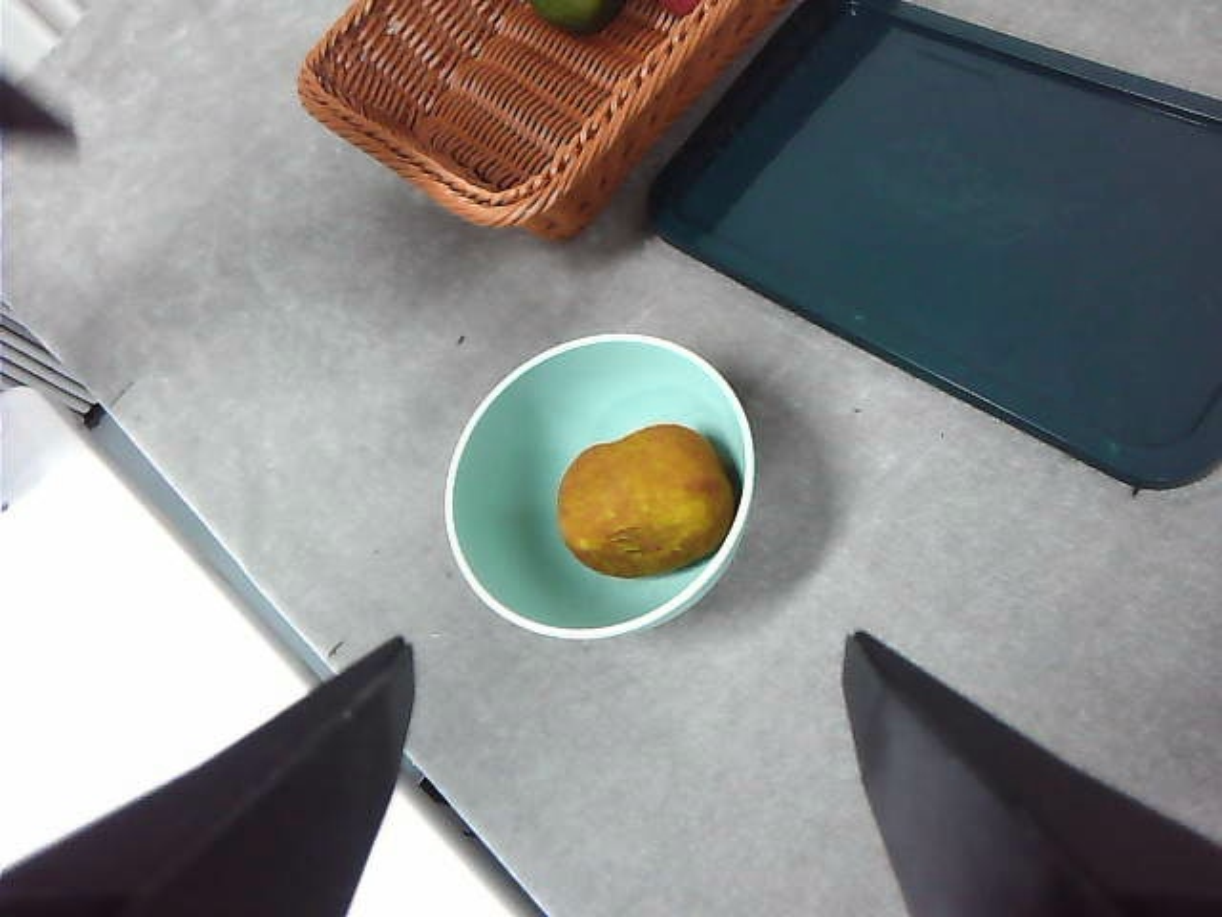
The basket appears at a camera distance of 45.8 cm.
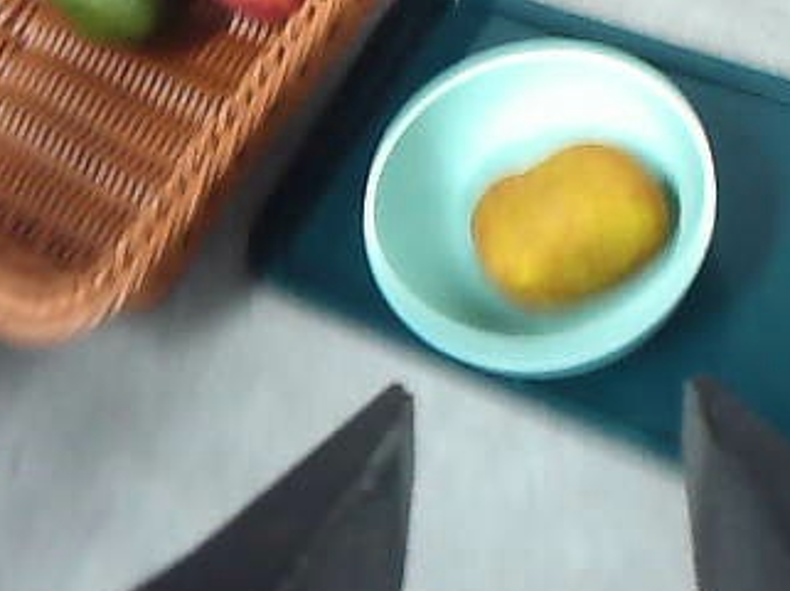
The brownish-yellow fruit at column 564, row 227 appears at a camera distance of 37.4 cm.
